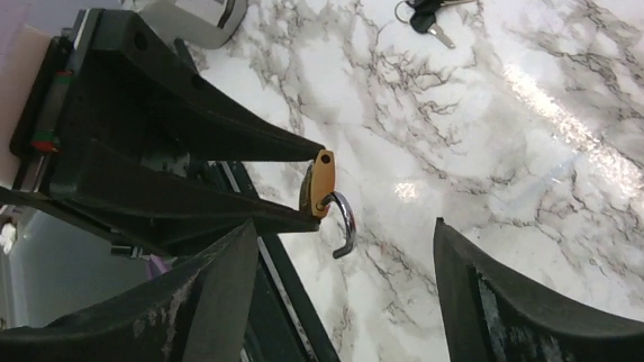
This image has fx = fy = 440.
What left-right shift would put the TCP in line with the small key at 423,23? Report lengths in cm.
6.2cm right
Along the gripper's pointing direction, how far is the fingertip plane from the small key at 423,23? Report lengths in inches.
10.9in
